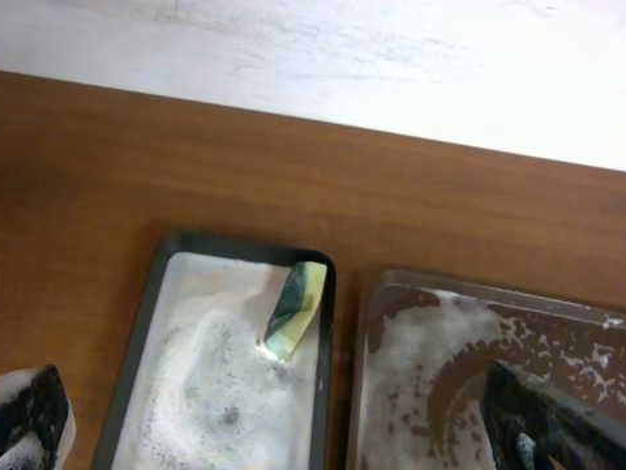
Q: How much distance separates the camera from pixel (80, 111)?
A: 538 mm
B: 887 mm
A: A
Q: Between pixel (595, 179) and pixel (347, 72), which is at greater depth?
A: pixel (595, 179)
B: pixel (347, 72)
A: A
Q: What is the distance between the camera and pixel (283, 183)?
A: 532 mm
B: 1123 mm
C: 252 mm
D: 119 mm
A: A
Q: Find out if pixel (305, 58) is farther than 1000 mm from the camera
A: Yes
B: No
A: B
